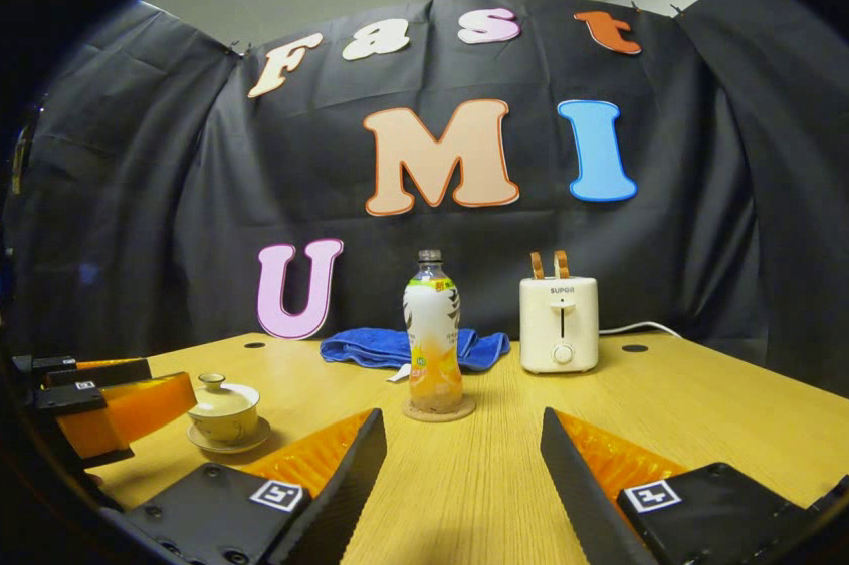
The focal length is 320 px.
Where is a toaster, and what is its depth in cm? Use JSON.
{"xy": [560, 325], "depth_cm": 46.2}
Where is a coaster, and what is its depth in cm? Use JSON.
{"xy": [439, 409], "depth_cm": 35.3}
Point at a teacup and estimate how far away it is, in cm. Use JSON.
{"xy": [225, 406], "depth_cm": 20.6}
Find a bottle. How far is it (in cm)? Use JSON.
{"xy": [431, 336], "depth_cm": 34.4}
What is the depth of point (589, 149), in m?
0.655
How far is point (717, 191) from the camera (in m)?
0.571
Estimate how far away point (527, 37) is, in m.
0.654
